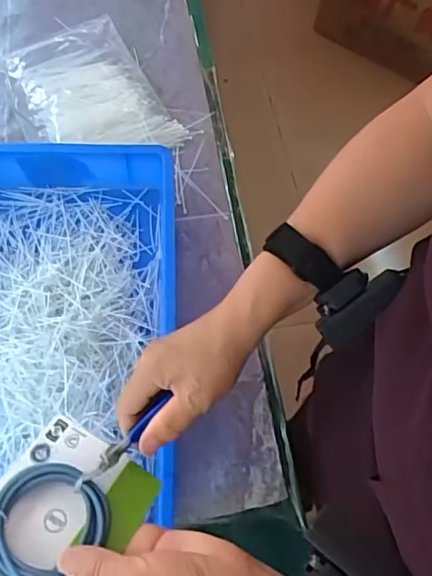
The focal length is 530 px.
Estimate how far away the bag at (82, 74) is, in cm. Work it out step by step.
Opposite edges: (87, 21), (176, 147)
Actual size: about 21.9 cm
Apparent size = sqrt((176 - 87)^2 + (147 - 21)^2) = 154 px
Distance from the camera = focal length * actual size / apparent size = 530 * 21.9 / 154 = 75.4 cm
